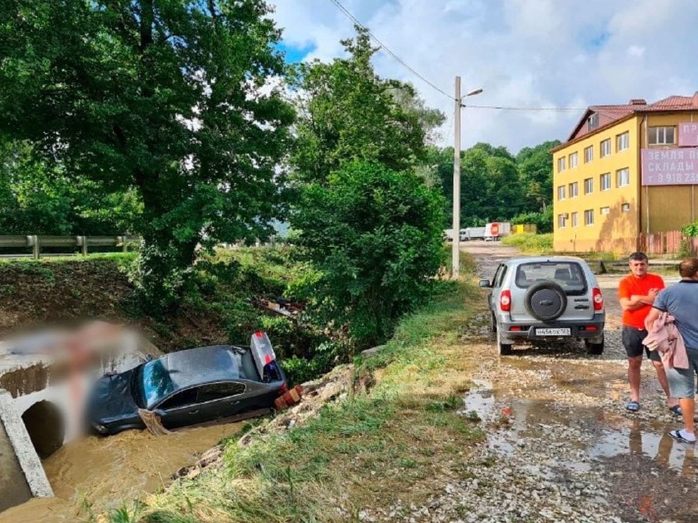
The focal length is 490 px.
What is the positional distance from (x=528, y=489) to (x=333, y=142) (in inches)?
1026

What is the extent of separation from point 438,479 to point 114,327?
41.9 feet

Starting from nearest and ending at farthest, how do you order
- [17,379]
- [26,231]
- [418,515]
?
[418,515]
[17,379]
[26,231]

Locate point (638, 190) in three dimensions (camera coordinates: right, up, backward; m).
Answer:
(18.96, 4.63, -31.88)

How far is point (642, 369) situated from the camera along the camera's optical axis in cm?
769

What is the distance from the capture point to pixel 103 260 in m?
18.2

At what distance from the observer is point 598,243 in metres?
36.0

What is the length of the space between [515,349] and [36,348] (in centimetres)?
1047

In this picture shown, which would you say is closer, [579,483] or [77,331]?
[579,483]

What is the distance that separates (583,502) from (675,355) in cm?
195

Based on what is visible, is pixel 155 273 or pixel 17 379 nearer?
pixel 17 379

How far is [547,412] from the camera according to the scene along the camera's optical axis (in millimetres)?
5812

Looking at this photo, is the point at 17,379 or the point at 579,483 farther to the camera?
the point at 17,379

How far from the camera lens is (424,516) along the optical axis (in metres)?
3.52

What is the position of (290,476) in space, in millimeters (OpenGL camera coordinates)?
(-473, -1742, -3934)

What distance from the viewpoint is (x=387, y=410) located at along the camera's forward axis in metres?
5.61

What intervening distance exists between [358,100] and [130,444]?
23111 millimetres

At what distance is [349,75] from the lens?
1099 inches

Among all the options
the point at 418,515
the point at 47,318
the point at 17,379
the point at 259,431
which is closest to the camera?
the point at 418,515

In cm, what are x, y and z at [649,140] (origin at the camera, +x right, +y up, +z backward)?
(1965, 793, -3183)

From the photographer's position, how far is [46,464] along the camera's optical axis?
811 centimetres

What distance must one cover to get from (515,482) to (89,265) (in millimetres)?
17096

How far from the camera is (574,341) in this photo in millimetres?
9750
